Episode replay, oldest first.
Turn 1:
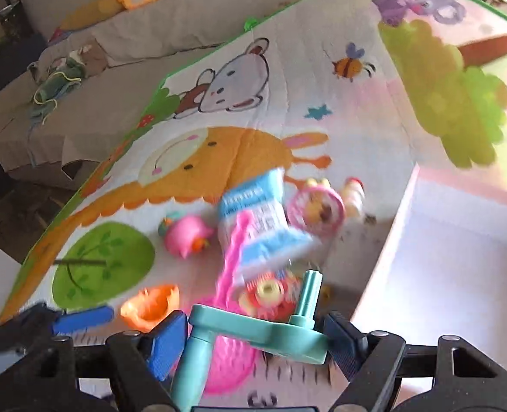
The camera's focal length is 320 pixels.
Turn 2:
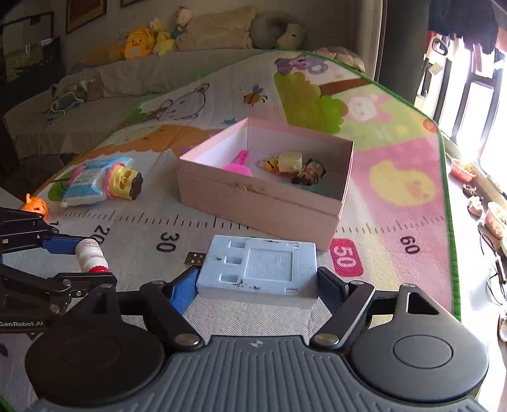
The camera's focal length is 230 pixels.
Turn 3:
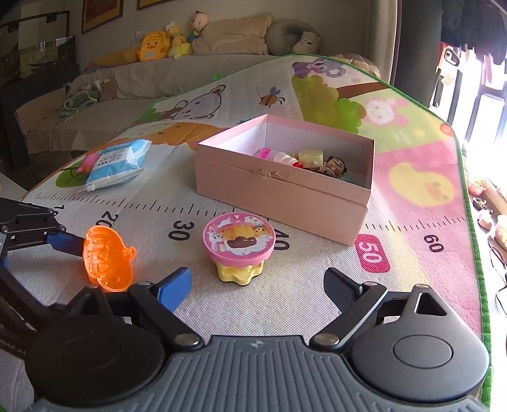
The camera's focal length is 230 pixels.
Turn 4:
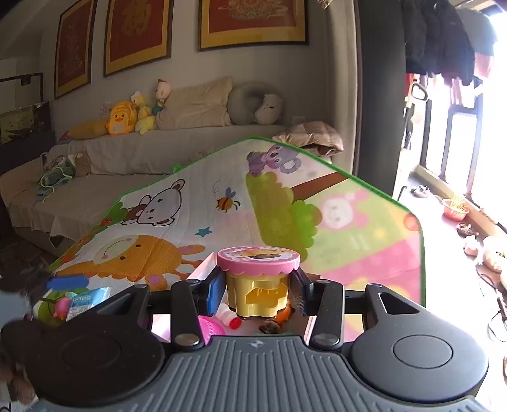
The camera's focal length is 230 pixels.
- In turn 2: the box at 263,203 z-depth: 25 cm
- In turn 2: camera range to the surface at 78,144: 90 cm
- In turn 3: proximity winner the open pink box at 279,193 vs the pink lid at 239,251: the pink lid
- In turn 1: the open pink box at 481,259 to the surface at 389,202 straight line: 12 cm
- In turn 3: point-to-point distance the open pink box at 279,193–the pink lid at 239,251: 9 cm
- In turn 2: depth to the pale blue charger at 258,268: 12 cm
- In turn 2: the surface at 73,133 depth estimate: 88 cm
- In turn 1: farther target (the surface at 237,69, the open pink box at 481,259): the surface at 237,69
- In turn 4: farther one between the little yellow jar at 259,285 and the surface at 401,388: the little yellow jar at 259,285
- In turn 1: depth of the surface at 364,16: 47 cm
